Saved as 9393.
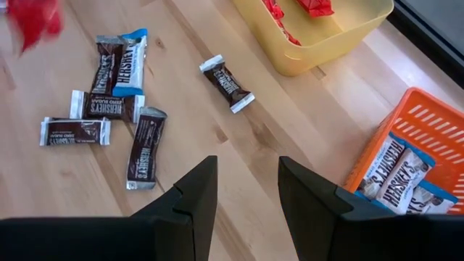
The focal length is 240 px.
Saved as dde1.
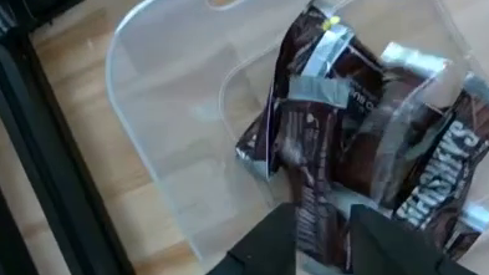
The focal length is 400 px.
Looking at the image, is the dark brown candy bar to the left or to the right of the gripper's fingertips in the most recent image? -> right
